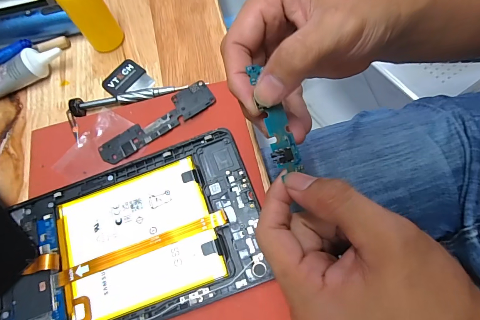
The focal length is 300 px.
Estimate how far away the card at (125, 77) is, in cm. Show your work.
Edge pixels: (112, 96), (143, 67)
Actual size parallel to the image plane: about 4.1 cm
Size in pixels = sqrt((143 - 112)^2 + (96 - 67)^2) = 42 px
Distance from the camera = focal length * actual size / size in pixels = 300 * 4.1 / 42 = 29.3 cm
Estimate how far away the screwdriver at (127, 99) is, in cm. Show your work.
Edge pixels: (68, 105), (187, 87)
Actual size parallel to the image plane: about 11.0 cm
Size in pixels = sqrt((187 - 68)^2 + (105 - 87)^2) = 120 px
Distance from the camera = focal length * actual size / size in pixels = 300 * 11.0 / 120 = 27.5 cm
